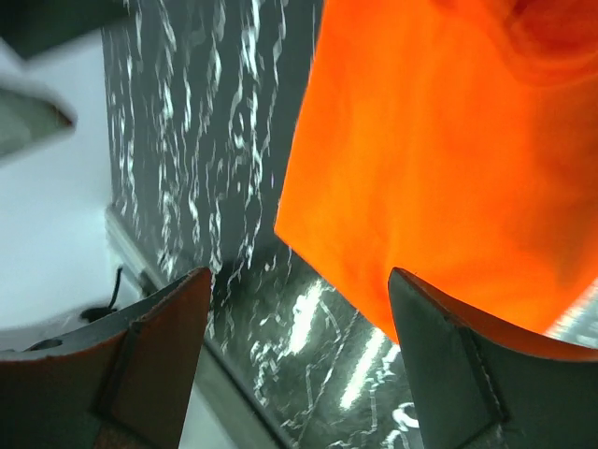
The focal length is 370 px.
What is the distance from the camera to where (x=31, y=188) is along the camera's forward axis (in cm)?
67.4

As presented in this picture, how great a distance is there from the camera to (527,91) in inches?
6.37

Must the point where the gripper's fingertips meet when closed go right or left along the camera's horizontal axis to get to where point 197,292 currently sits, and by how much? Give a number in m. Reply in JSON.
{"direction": "left", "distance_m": 0.036}

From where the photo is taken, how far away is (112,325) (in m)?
0.089

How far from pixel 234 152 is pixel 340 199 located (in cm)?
15.9

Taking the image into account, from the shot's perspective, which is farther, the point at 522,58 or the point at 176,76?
the point at 176,76

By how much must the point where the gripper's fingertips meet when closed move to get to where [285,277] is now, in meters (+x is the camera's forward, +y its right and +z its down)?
(0.217, -0.016, 0.029)

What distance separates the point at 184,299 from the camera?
0.117 metres

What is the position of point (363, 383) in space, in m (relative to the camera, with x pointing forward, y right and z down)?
(0.318, 0.053, 0.136)

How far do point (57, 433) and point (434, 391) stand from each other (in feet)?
0.289

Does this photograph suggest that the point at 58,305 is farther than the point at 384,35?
Yes

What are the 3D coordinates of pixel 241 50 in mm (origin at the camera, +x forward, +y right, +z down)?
(334, -56, -163)

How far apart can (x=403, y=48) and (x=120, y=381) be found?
207 mm

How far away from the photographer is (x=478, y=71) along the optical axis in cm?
17.4

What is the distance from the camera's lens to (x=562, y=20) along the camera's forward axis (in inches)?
5.93

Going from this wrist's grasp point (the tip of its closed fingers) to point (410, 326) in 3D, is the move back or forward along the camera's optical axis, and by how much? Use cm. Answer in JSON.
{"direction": "back", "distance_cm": 2.6}

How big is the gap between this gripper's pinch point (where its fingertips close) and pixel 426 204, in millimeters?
103

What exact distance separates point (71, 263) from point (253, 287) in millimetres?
615

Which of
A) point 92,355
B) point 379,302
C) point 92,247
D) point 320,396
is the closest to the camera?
point 92,355

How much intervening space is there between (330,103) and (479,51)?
106mm

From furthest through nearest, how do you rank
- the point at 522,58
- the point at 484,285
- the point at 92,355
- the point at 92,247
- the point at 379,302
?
the point at 92,247, the point at 379,302, the point at 484,285, the point at 522,58, the point at 92,355

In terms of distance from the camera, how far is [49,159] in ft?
2.186

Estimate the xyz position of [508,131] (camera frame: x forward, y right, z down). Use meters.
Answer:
(0.171, 0.097, -0.046)

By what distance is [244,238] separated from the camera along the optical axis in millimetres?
407

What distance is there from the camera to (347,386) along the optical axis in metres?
0.337

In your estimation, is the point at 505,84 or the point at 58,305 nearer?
the point at 505,84

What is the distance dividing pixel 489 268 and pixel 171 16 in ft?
1.381
